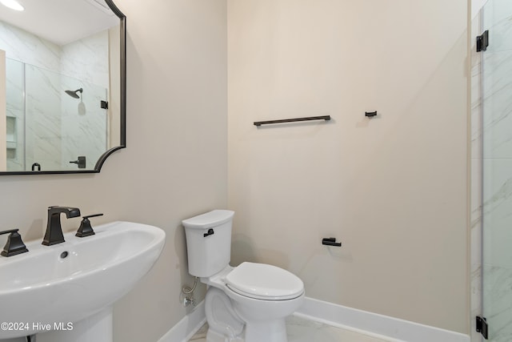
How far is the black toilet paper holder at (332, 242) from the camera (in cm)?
159.4
